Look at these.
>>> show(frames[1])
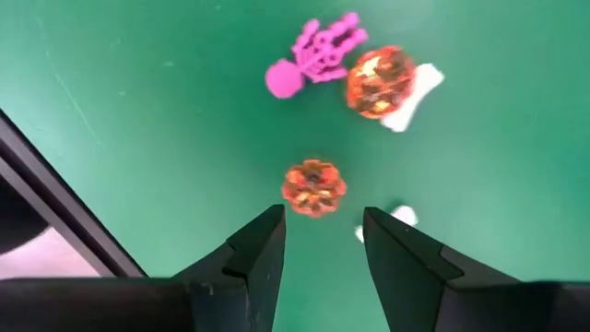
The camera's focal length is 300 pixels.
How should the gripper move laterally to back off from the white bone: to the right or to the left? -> left
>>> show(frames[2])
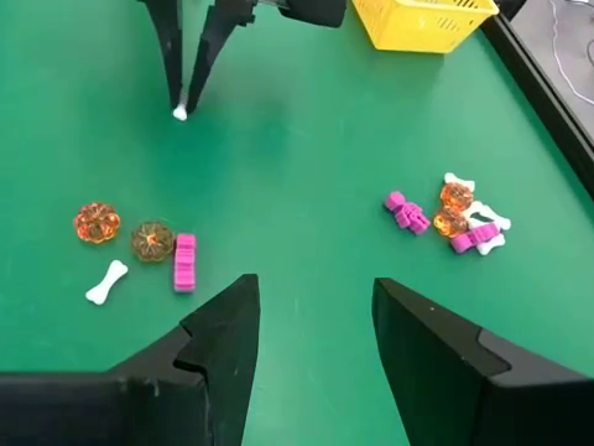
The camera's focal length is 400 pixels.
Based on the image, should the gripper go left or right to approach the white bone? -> left
